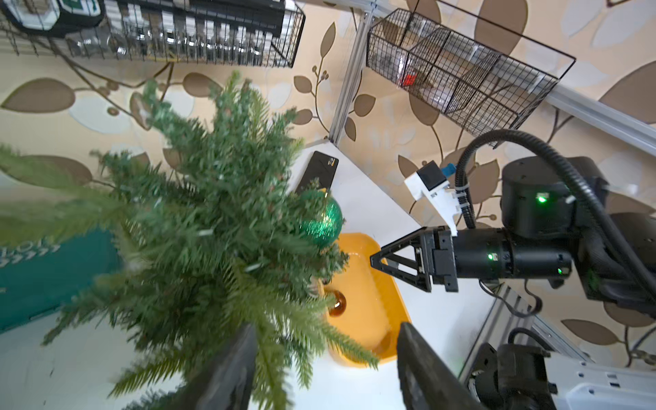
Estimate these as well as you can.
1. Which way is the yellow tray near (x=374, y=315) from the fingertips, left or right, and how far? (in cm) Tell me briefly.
10.0 centimetres right, approximately.
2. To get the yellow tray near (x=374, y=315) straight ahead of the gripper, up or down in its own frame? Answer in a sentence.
It's down in the gripper's frame.
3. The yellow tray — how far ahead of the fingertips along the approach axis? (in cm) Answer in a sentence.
It's 27.2 centimetres.
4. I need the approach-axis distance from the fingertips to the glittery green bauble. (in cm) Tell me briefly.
Something like 11.2 centimetres.
